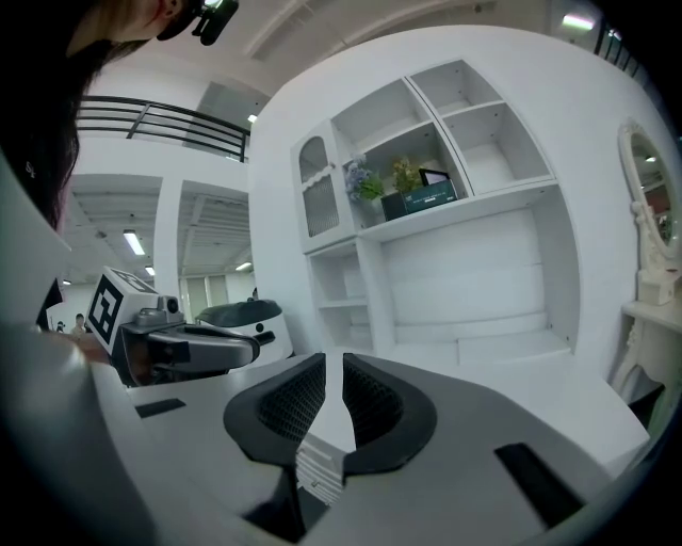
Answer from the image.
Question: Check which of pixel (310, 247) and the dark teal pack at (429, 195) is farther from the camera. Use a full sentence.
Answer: Comparing pixel (310, 247) with the dark teal pack at (429, 195), the object at greater depth is pixel (310, 247).

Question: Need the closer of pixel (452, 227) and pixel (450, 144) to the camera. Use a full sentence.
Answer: Between pixel (452, 227) and pixel (450, 144), the one closer to the camera is pixel (450, 144).

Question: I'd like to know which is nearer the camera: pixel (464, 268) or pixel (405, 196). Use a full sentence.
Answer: In the depth comparison of pixel (464, 268) and pixel (405, 196), the closer one is pixel (405, 196).

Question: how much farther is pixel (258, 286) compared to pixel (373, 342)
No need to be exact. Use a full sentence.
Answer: With pixel (373, 342) set to zero depth, pixel (258, 286) sits at 1.00 meters.

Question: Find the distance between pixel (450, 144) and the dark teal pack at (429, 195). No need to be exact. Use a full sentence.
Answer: From pixel (450, 144) to the dark teal pack at (429, 195) it is 0.19 meters.

